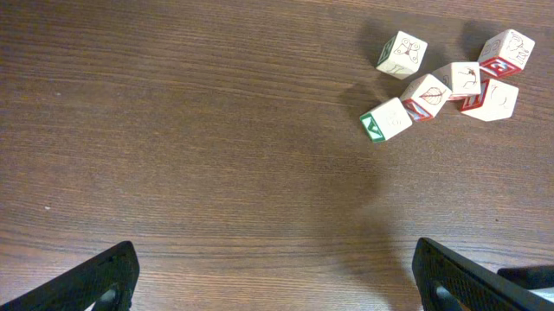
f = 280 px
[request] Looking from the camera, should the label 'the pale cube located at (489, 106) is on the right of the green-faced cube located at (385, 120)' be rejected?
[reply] No
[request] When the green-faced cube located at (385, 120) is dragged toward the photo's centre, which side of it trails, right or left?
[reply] Right
